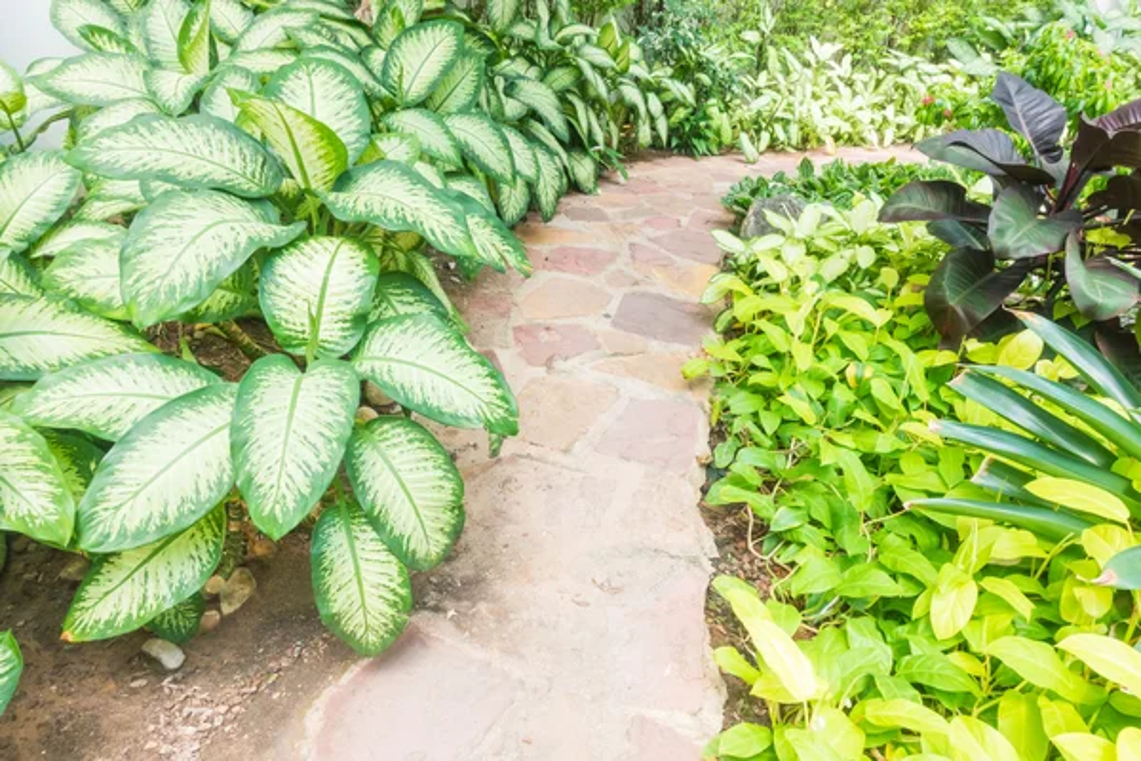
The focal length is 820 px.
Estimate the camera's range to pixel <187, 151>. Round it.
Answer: 1.14 metres
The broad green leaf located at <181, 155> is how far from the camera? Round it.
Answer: 1.13 metres
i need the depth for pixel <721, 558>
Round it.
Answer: 1.42 metres
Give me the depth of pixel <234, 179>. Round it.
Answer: 1.16 metres
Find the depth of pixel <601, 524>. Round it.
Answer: 1.44 metres
